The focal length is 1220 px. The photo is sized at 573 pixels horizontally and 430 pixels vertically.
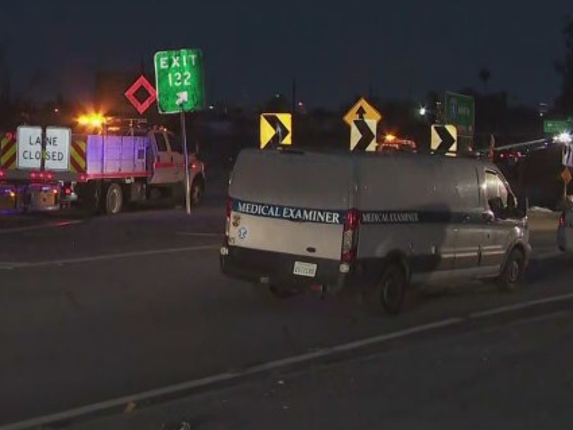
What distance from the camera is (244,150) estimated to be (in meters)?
15.3

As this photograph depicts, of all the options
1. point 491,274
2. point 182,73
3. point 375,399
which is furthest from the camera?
point 182,73

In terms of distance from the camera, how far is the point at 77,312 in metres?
14.9

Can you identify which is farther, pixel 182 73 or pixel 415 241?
pixel 182 73

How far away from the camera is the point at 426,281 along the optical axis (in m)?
15.8

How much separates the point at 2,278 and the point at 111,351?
19.3 ft

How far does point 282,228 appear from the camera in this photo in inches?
585

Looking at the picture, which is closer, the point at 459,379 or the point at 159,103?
the point at 459,379

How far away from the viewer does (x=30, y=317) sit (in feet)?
47.3

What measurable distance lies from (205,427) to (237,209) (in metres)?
7.19

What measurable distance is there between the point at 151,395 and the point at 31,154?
20.9 m

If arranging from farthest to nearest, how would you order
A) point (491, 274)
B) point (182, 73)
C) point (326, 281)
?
point (182, 73), point (491, 274), point (326, 281)

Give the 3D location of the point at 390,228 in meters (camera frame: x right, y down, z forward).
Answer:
(1.28, 0.17, 15.06)

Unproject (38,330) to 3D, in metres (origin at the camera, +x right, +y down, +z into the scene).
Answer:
(-2.75, 1.28, 13.51)

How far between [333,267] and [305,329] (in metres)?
0.90

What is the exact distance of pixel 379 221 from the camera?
14837 mm

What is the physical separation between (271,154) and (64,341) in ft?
12.2

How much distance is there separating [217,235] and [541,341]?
1470 centimetres

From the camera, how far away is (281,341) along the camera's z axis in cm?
1319

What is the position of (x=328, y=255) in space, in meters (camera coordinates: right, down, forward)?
(0.50, 0.48, 14.52)

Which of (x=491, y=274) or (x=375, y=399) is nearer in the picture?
(x=375, y=399)

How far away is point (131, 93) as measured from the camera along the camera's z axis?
34.0 m

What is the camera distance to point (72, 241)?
23.7 m
